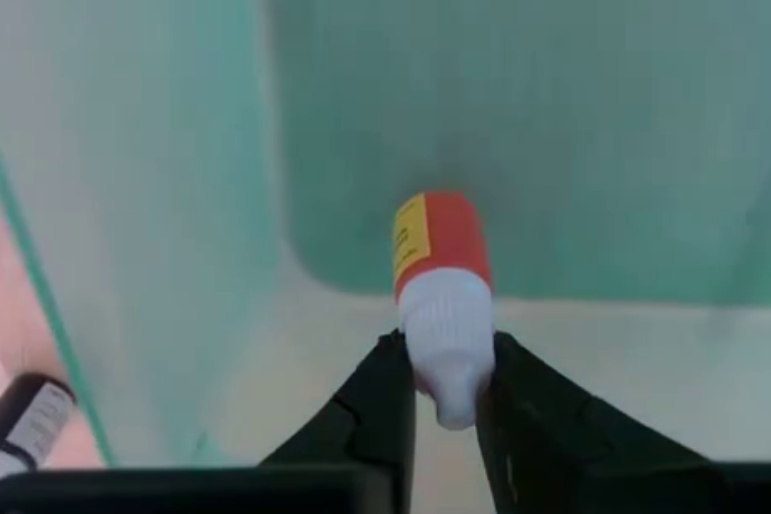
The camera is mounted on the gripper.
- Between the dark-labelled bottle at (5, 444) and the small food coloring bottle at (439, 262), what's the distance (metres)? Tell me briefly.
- About 0.127 metres.
